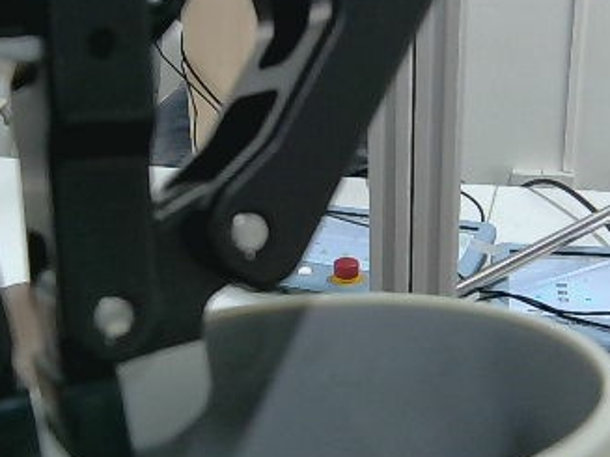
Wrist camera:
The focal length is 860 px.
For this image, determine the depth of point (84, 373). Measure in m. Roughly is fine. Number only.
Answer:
0.11
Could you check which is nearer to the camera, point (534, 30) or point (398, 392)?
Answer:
point (398, 392)
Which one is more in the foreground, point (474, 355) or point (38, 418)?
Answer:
point (38, 418)
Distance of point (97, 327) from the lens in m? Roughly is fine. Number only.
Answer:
0.11
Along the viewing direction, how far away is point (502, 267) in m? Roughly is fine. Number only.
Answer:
0.94
